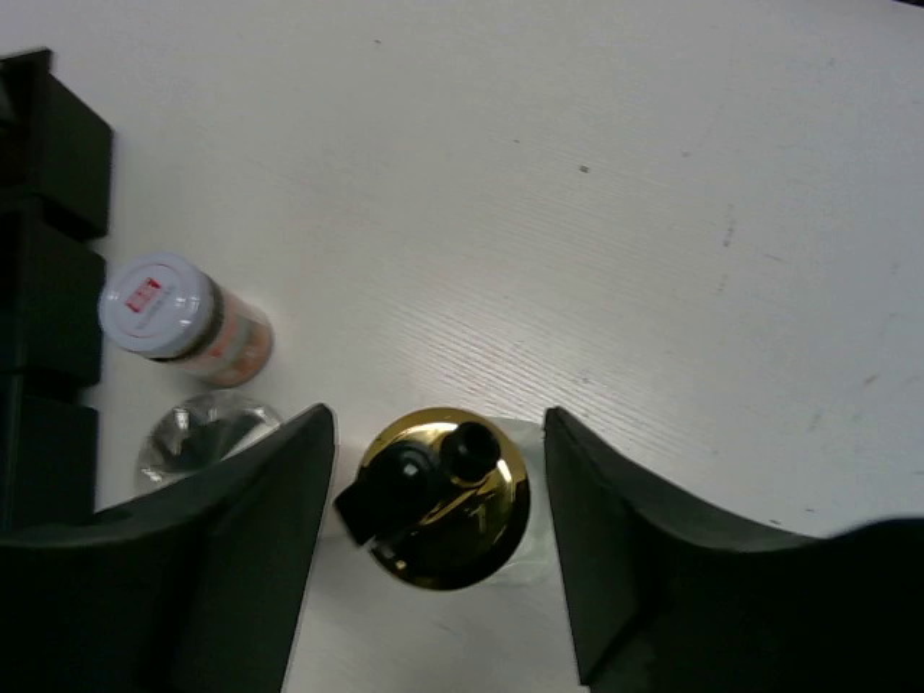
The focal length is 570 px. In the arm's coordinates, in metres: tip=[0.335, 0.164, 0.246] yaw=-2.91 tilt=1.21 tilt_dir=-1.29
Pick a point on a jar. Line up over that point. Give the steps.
Jar: pixel (165, 311)
Going straight down, the gripper lands at: (498, 492)
Gap right in the picture ≈ -0.179 m
Gap up in the picture ≈ 0.090 m
Picture right, in the arm's axes = (cos(yaw), sin(yaw)) = (cos(-2.91), sin(-2.91)) = (-0.973, -0.230)
Picture up, in the arm's axes = (-sin(yaw), cos(yaw)) = (0.230, -0.973)
Move = gap right × picture right + gap up × picture up = -0.179 × (-0.973, -0.230) + 0.090 × (0.230, -0.973) = (0.195, -0.046) m
Target = tip + move = (0.335, 0.164) + (0.195, -0.046) = (0.530, 0.118) m
Distance to move = √(0.195² + (-0.046)²) = 0.200 m
Already lined up (within 0.02 m)? 0.200 ≥ 0.02, so no
